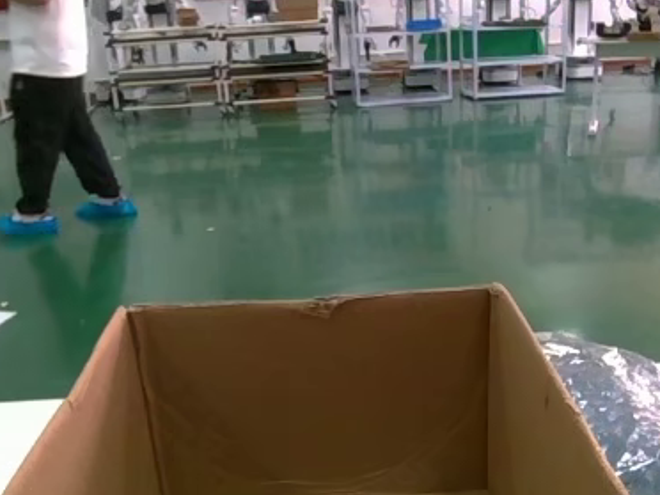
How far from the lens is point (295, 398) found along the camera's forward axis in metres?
0.463

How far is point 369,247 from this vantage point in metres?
3.205

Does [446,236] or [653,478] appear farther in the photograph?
[446,236]

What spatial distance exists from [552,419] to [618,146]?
15.537 ft

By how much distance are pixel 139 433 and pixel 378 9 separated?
6912 mm

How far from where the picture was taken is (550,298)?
2583mm

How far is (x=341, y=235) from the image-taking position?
3.374 metres

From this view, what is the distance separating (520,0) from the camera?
259.91 inches

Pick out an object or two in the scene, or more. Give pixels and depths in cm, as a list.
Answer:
- box (313, 432): 47.3 cm

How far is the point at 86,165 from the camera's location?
355.5cm

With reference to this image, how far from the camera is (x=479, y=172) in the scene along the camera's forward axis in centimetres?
421.9

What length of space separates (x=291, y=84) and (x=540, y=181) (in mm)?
3431

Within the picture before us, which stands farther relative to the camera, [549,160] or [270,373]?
[549,160]

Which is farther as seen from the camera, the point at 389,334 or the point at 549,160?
the point at 549,160

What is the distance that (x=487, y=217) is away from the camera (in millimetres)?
3457

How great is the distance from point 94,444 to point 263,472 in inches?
5.71

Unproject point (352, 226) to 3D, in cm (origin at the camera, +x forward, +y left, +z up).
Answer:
(347.4, -11.2, 10.8)

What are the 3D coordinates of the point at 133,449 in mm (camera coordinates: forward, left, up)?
(433, 121, -125)
